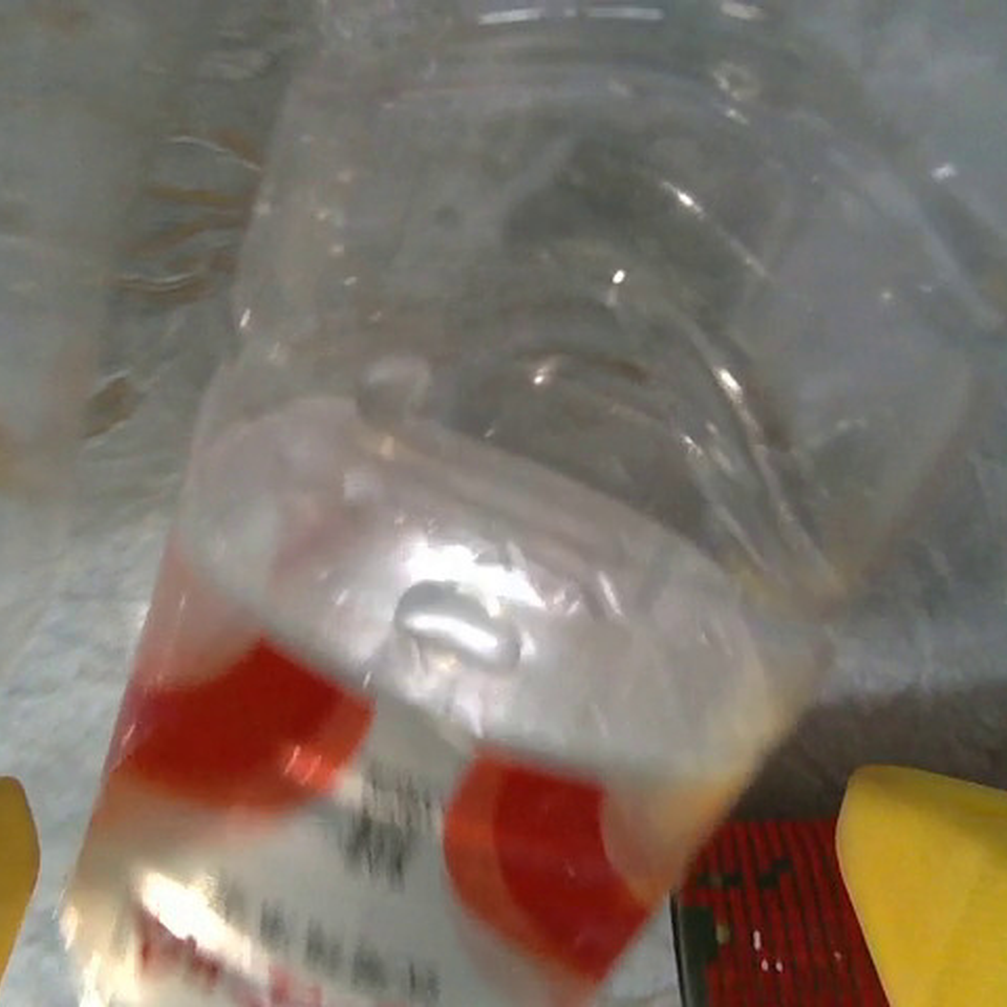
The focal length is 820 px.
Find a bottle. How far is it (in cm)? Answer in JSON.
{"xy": [622, 351], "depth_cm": 11.1}
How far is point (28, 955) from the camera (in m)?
0.17
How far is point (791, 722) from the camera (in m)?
0.12
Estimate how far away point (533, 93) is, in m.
0.10
